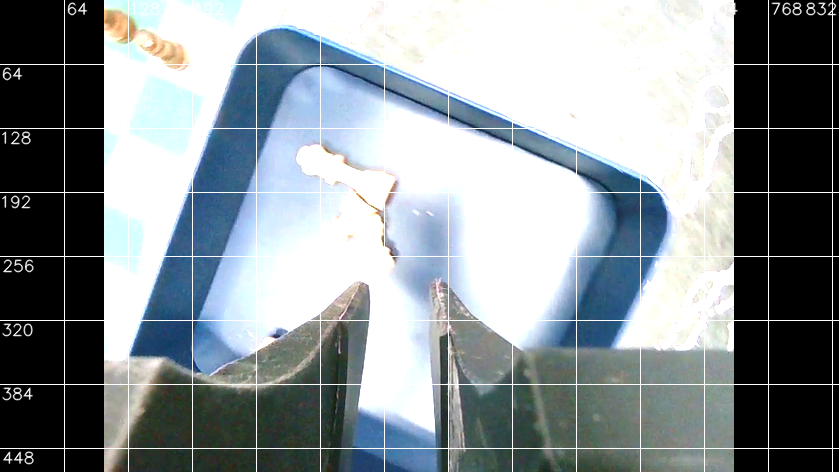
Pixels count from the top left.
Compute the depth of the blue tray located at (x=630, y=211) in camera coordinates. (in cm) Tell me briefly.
20.5 cm.
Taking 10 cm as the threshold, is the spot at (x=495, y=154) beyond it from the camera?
yes
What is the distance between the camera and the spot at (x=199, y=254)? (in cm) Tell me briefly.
Close to 20.7 cm.
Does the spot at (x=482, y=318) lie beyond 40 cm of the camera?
no
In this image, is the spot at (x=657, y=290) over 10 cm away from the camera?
yes
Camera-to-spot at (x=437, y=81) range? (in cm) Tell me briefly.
21.7 cm or so.
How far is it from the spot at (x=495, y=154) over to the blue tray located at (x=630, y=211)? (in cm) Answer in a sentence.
That's roughly 7.1 cm.
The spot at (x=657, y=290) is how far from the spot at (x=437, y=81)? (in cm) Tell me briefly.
About 15.6 cm.
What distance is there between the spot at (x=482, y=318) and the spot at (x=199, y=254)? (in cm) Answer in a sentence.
It comes to 14.5 cm.
